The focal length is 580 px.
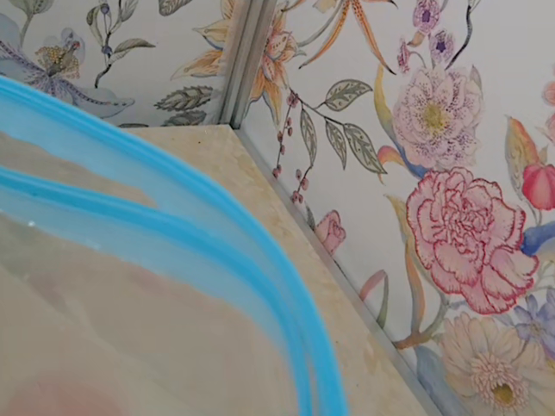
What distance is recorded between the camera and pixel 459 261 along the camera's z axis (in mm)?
587

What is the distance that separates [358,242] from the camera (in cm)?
71.3

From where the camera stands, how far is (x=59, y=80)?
76.8 centimetres

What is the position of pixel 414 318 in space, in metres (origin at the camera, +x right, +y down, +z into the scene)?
(0.155, 0.109, 0.649)

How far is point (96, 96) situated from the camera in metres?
0.805

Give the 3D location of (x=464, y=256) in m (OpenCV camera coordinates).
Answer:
(0.191, 0.042, 0.581)

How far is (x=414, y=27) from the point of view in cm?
59.1

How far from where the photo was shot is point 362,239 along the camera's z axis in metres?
0.705

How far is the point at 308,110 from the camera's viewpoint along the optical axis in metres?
0.767

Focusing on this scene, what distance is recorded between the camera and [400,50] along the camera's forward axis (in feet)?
2.014

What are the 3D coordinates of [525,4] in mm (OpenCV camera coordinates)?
(221, -169, 481)

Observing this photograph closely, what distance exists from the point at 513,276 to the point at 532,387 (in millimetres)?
93

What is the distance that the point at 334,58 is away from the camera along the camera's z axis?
708mm
